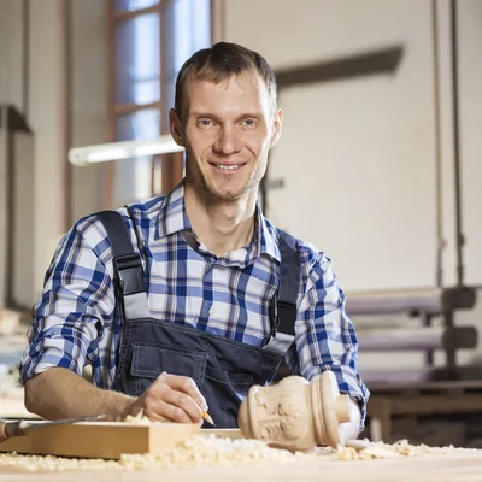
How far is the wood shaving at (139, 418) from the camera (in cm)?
219.7
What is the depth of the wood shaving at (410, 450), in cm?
222.1
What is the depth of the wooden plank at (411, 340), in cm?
454.9
